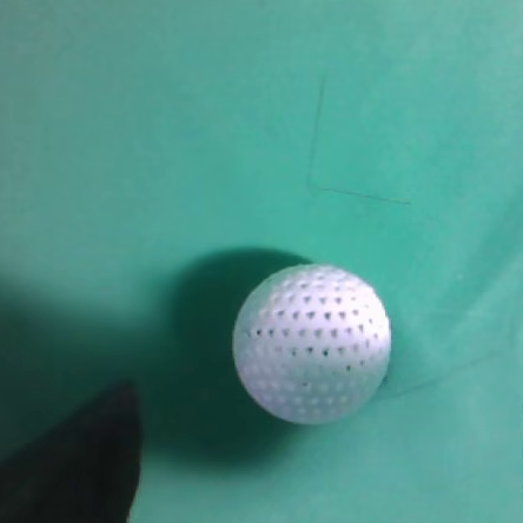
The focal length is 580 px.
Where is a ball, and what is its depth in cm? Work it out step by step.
Position in the image: (313, 326)
Opposite edges: (312, 265), (312, 423)
Apparent size = 423 - 265 = 158 px
Actual size: about 3.8 cm
Depth = focal length * actual size / apparent size = 580 * 3.8 / 158 = 13.9 cm
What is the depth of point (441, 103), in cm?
15.5
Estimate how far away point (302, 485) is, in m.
0.181
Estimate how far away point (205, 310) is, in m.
0.174
